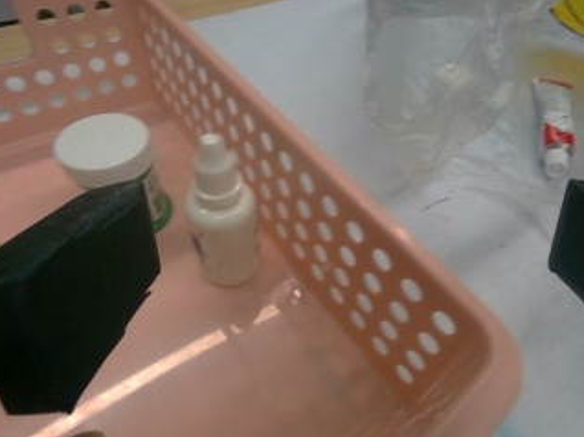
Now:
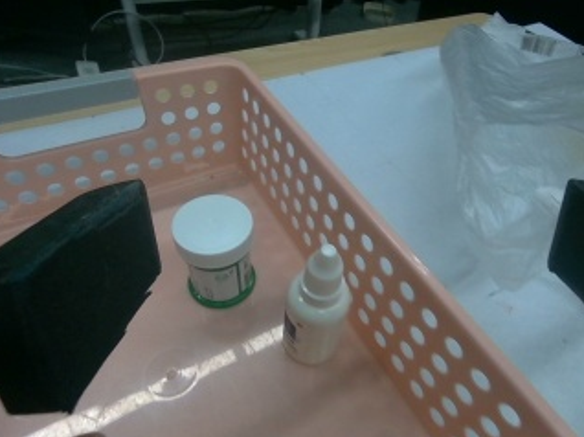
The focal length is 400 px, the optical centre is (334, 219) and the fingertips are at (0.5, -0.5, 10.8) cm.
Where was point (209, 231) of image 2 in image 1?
[98, 147]
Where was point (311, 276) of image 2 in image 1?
[198, 172]
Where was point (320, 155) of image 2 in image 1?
[220, 62]
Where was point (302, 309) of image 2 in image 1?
[200, 216]
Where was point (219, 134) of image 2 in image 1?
[127, 66]
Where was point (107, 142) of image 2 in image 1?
out of view
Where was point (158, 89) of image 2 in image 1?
[39, 9]
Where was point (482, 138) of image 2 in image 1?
[385, 33]
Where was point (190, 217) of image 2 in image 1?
[76, 136]
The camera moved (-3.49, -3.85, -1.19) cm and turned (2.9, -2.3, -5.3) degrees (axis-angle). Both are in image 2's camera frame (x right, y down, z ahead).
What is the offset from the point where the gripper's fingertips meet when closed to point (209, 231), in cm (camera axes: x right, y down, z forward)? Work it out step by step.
Match in image 1: (98, 147)
Lens distortion: small
Without the rotation = (98, 147) rotated by (-2.9, 2.3, 5.3) degrees = (128, 149)
Shift in y = 149 - 231 = -82 px
Pixels from centre = 149 - 219 = -70 px
Depth = (focal length * move down - pixels from centre * move ahead) / shift = (400 * (-3.85) - (-70) * (-1.19)) / (-82) = (-1540 - 83.3) / (-82) = -1623.3 / (-82) = 19.8 cm
Right of the camera = (x - centre x) * depth / focal length = (209 - 334) * 19.8 / 400 = -6.2 cm
Down from the camera = (y - centre y) * depth / focal length = (231 - 219) * 19.8 / 400 = 0.6 cm
Offset = (right, down, depth) - fingertips = (-6.2, 0.6, 19.8) - (0.5, -0.5, 10.8) = (-6.7, 1.1, 9.0) cm
Between the fingers? no
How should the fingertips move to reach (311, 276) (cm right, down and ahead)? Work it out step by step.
Match in image 1: (198, 172)
Lens distortion: small
Without the rotation = (198, 172) rotated by (-2.9, 2.3, 5.3) degrees = (220, 181)
Shift in y = 181 - 276 = -95 px
Pixels from centre = 181 - 219 = -38 px
Depth = (focal length * move down - pixels from centre * move ahead) / shift = (400 * (-3.85) - (-38) * (-1.19)) / (-95) = (-1540 - 45.22) / (-95) = -1585.22 / (-95) = 16.7 cm
Right of the camera = (x - centre x) * depth / focal length = (311 - 334) * 16.7 / 400 = -1.0 cm
Down from the camera = (y - centre y) * depth / focal length = (276 - 219) * 16.7 / 400 = 2.4 cm
Offset = (right, down, depth) - fingertips = (-1.0, 2.4, 16.7) - (0.5, -0.5, 10.8) = (-1.5, 2.9, 5.9) cm
Between the fingers? no
